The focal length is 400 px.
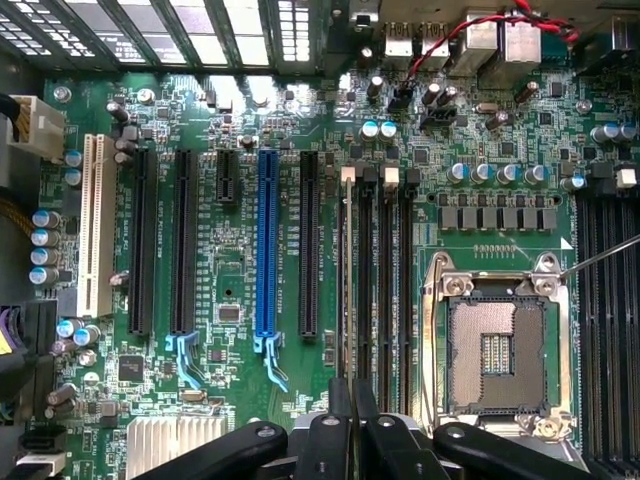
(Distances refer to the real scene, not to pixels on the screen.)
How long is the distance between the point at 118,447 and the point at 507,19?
0.271 meters

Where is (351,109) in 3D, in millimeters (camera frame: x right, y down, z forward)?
(17, -70, 205)

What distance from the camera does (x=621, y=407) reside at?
7.80 inches

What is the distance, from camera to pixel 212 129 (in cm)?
20.2

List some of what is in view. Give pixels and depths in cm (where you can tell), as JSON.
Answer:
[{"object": "ram", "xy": [348, 280]}, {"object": "open CPU socket", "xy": [494, 350], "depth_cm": 19.9}]

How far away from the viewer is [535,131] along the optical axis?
207mm

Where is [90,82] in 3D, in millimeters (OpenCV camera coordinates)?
(-118, -83, 200)

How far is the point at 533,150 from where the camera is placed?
206 millimetres

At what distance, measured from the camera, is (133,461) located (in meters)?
0.184

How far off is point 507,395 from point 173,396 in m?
0.167

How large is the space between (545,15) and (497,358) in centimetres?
16.7

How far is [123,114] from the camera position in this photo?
0.195 metres

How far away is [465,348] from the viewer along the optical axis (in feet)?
0.649

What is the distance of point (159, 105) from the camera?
20.1 centimetres

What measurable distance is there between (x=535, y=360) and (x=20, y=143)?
0.873ft
